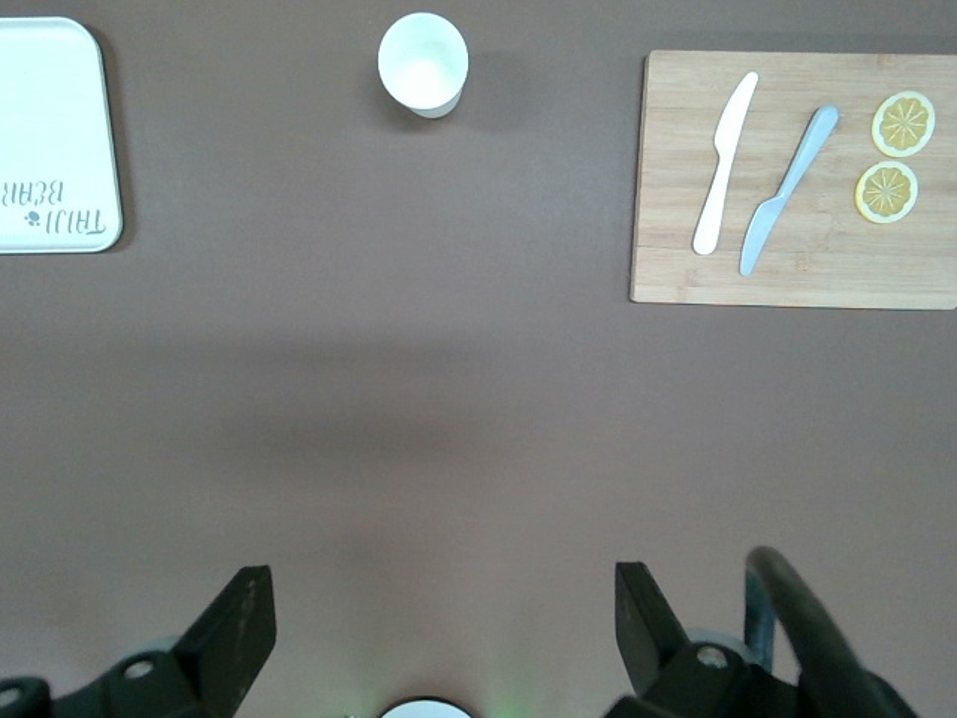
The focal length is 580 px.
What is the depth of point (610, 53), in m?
0.56
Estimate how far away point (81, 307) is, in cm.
61.2
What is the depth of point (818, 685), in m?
0.09
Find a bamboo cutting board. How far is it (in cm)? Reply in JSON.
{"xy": [826, 258], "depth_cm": 58.3}
